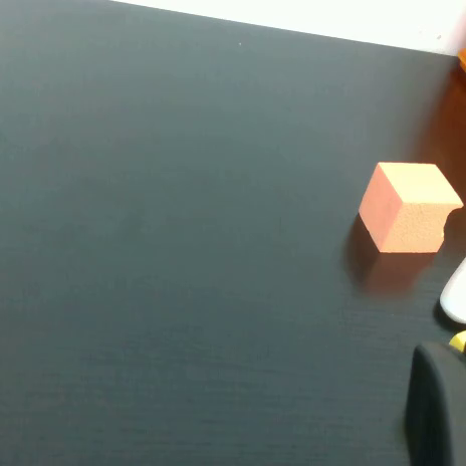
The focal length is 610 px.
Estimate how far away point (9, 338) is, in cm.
26.0
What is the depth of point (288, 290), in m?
0.310
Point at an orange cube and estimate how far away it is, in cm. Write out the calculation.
Pixel: (409, 200)
Edges: (360, 207), (460, 207)
Size in the image = 460 - 360 = 100 px
True size ≈ 5.7 cm
Distance = focal length * true size / size in the image = 610 * 5.7 / 100 = 34.8 cm
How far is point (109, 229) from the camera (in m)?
0.322
